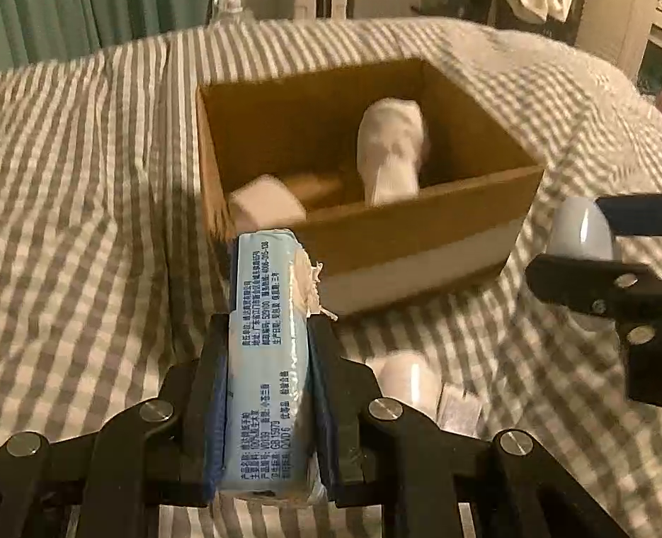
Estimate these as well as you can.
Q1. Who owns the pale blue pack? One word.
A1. Unknown

Q2. What's the as-the-crow-flies distance from the spot located at (264, 206) to the grey-and-white checked bedspread located at (15, 229)? Use centimetres. Leave out the unit.
A2. 19.4

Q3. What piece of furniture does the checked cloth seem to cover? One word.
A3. Bed

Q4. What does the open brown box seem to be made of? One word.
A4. Cardboard

Q5. Find the distance between the point at (147, 361) and the pale blue plastic-wrapped tissue pack located at (269, 356). Use centimetres. Leave out the unit.
A5. 17.0

